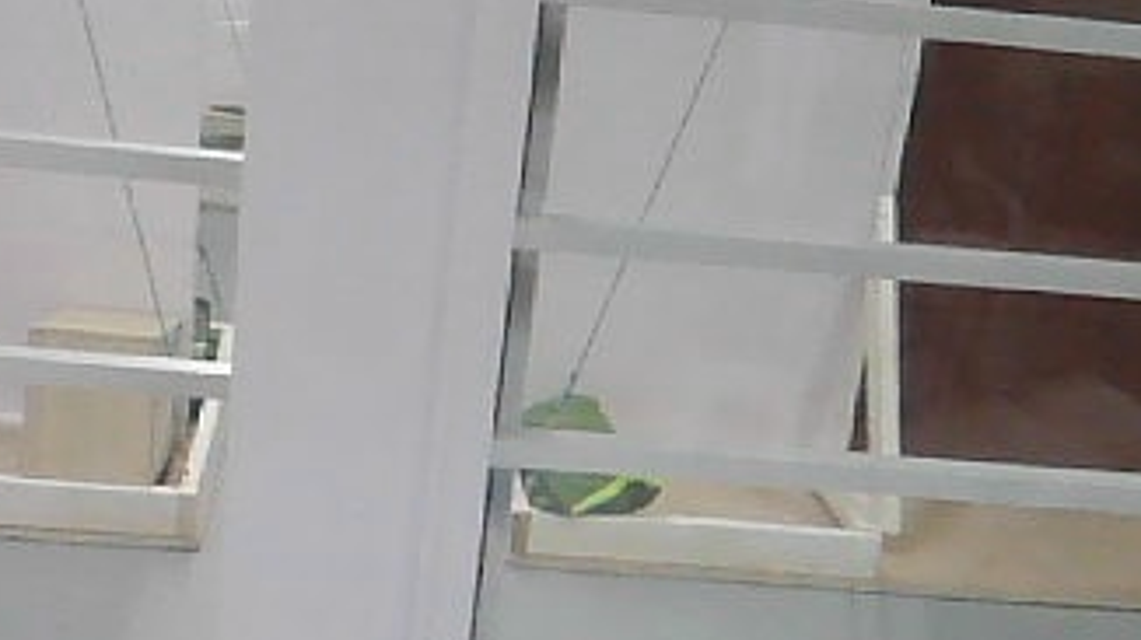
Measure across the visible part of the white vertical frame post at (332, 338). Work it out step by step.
Actual span ~ 7.5 cm
Endpoints: (239, 331), (501, 352)
Apparent span = sqrt((501 - 239)**2 + (352 - 331)**2) = 263 px
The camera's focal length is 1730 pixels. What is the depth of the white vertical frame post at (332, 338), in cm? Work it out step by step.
Distance = focal length * actual span / apparent span = 1730 * 7.5 / 263 = 49.3 cm
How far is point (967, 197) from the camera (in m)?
0.501
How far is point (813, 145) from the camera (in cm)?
49.4
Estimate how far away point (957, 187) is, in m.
0.500
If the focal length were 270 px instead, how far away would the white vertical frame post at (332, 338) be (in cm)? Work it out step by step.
Distance = focal length * actual span / apparent span = 270 * 7.5 / 263 = 7.7 cm
